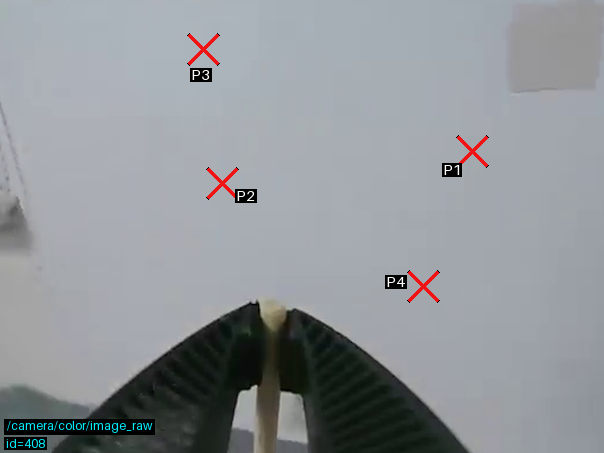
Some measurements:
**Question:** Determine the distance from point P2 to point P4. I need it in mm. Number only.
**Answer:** 206

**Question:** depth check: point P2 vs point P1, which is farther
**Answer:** point P2

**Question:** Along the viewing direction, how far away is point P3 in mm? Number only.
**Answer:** 452

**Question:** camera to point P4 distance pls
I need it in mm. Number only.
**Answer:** 458

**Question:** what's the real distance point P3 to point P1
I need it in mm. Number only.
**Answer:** 240

